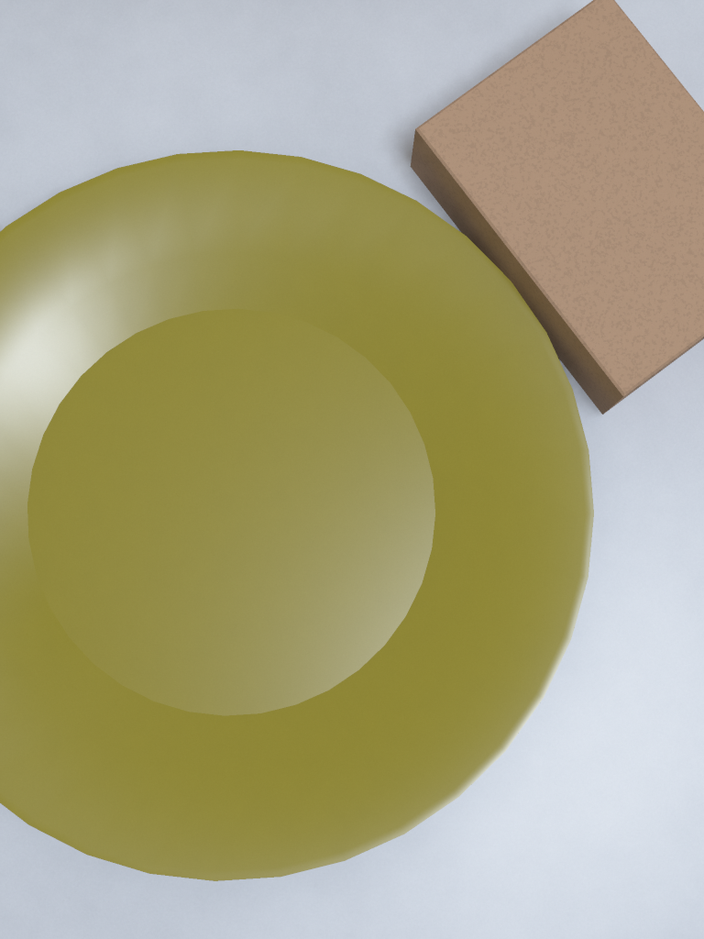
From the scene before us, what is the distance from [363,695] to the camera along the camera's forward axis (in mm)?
469

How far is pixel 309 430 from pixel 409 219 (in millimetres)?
78

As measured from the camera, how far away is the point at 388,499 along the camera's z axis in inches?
18.84

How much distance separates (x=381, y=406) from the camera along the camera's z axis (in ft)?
1.582

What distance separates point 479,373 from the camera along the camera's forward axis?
0.475 metres

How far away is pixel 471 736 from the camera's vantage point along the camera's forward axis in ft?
1.500

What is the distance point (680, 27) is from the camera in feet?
1.647

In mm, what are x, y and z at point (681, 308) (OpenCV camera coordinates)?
(104, -51, 451)

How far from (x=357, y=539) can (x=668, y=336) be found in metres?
0.121

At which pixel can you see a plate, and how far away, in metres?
[269, 514], 0.478 metres

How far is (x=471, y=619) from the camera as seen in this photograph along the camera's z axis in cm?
46.8

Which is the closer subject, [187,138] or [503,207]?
[503,207]

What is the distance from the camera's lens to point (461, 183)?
455mm

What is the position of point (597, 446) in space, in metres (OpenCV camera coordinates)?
(0.084, -0.008, 0.485)

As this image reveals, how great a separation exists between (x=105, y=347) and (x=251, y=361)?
5.0 cm

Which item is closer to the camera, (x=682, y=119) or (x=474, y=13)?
(x=682, y=119)

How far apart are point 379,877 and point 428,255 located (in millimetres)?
207
